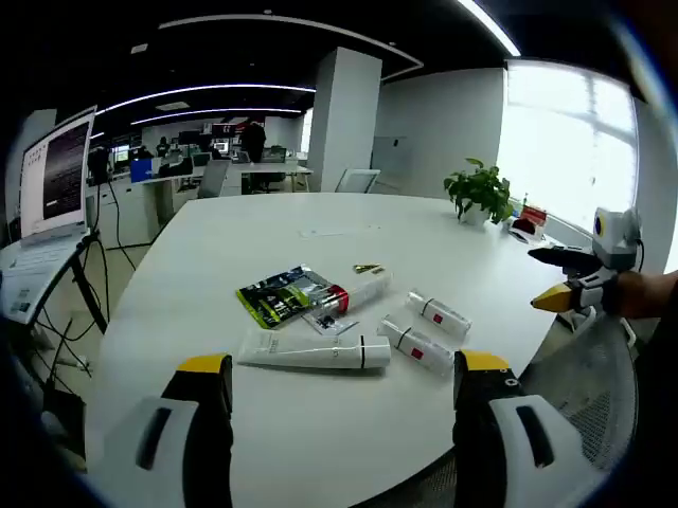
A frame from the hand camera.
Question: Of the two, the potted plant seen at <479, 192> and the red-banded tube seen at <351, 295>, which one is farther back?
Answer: Of the pair the potted plant seen at <479, 192> and the red-banded tube seen at <351, 295>, the one farther out is the potted plant.

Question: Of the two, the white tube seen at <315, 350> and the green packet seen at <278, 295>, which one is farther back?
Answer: Of the pair the white tube seen at <315, 350> and the green packet seen at <278, 295>, the one farther out is the green packet.

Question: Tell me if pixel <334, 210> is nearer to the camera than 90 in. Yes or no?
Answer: Yes.

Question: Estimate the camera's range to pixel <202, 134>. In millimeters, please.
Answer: Seen from the camera, pixel <202, 134> lies at a depth of 4005 mm.

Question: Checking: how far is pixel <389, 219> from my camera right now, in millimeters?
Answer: Pixel <389, 219> has a depth from the camera of 883 mm.

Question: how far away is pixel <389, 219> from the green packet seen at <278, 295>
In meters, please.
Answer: Going straight from the green packet seen at <278, 295> to pixel <389, 219> covers 0.631 m.

